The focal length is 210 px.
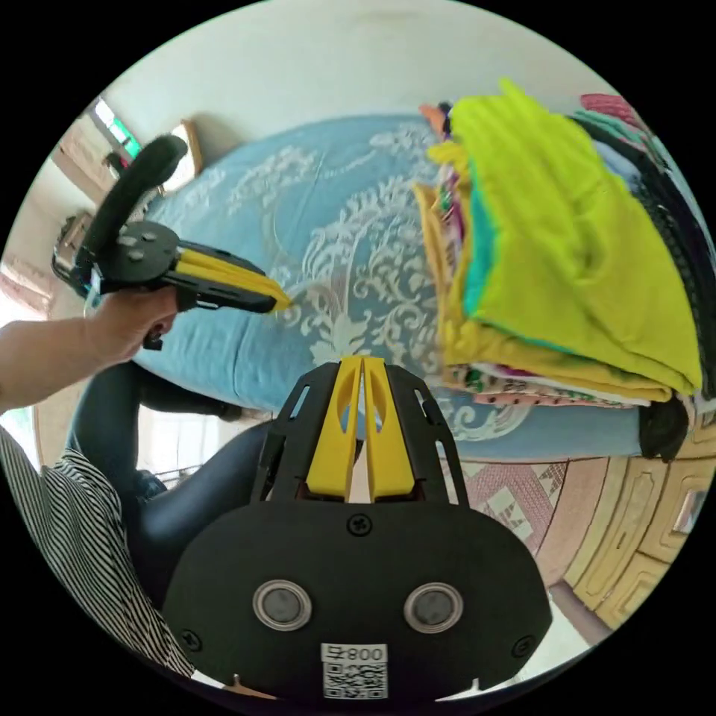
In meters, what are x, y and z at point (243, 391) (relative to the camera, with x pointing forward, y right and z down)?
(0.251, -0.156, 0.035)

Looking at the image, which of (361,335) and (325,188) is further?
(325,188)

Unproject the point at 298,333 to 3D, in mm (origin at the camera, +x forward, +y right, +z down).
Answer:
(244, -75, -38)

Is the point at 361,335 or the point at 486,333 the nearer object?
the point at 486,333

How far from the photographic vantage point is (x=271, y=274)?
11.20 inches

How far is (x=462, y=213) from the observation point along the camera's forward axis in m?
0.181

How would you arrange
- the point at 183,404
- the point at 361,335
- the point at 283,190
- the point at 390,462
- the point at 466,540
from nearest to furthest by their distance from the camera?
the point at 466,540 < the point at 390,462 < the point at 361,335 < the point at 283,190 < the point at 183,404

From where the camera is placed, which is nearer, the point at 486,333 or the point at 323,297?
the point at 486,333

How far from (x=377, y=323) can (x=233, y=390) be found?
21.1 cm

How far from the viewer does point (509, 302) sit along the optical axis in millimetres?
109

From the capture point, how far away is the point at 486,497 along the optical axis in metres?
0.631

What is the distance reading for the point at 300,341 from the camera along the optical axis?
0.240 meters

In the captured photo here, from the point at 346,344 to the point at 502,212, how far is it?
0.640ft

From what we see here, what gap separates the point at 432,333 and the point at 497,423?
0.121 meters

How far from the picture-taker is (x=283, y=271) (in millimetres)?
281

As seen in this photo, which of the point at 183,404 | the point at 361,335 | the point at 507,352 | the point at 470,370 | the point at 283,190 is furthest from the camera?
the point at 183,404

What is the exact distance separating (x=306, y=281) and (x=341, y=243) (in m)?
0.079

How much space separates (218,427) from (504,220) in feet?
3.822

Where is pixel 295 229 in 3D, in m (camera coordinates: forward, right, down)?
(0.305, -0.111, -0.231)

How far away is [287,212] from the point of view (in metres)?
0.325

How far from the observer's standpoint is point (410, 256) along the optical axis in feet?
0.820

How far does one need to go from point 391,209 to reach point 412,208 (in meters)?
0.035

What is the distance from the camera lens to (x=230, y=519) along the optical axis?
0.042 metres
